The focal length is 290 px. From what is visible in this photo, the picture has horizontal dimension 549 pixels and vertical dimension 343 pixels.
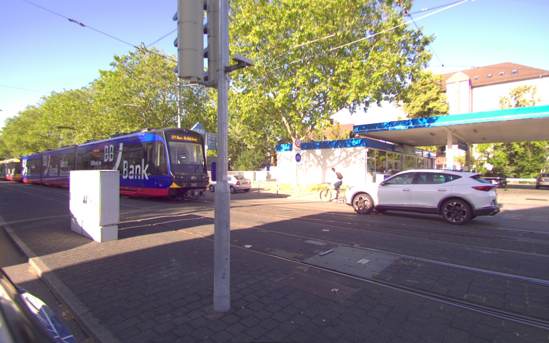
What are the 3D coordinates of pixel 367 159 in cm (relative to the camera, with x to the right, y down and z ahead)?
(808, -92, 2384)

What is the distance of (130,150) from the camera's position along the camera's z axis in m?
14.1

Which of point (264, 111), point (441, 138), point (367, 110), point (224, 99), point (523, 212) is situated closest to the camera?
point (224, 99)

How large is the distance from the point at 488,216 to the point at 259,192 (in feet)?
49.7

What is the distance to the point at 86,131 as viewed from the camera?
39.8m

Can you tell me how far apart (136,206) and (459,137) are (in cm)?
2850

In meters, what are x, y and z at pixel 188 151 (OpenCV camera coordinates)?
(-4.31, -0.96, 15.07)

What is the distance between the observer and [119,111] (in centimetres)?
3372

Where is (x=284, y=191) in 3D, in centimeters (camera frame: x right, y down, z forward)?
(109, 157, 2226)

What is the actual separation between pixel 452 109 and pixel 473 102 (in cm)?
576

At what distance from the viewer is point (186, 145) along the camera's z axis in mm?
14428

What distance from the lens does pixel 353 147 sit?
24.3 meters

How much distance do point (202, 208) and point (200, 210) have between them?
0.97m

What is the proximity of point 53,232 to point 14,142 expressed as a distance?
70.8 meters

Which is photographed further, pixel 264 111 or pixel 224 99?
pixel 264 111

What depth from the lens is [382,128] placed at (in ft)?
74.0

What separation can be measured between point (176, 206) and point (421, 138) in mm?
25070

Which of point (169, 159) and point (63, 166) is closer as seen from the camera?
point (169, 159)

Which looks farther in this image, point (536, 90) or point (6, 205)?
point (536, 90)

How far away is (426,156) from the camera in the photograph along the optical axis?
3815 cm

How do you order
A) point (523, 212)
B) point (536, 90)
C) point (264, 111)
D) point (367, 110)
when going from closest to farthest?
point (523, 212) < point (367, 110) < point (264, 111) < point (536, 90)

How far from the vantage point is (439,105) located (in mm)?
49083

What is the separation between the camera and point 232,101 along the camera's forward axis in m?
2.96
